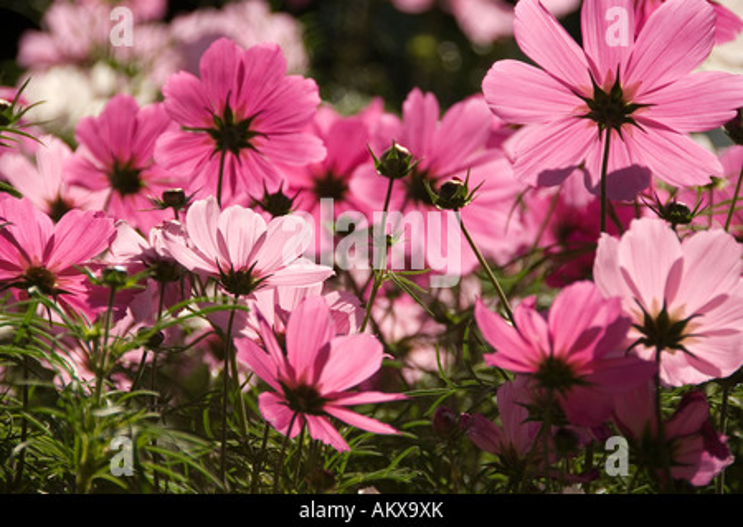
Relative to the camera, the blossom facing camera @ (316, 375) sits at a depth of 488 millimetres.
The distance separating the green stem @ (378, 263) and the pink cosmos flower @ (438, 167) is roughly 142 millimetres.
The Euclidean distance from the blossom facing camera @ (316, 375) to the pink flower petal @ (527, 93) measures 138 millimetres.
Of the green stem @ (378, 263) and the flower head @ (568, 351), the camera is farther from the green stem.
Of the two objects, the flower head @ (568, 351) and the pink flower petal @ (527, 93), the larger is the flower head.
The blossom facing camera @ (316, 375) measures 59 millimetres across.
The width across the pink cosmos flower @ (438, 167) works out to 71 millimetres.
